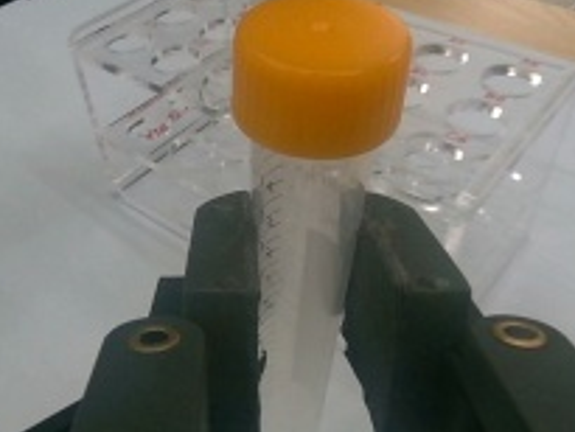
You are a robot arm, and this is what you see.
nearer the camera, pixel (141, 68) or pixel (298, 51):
Pixel (298, 51).
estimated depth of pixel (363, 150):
0.07 meters.
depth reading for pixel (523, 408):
0.06 meters.
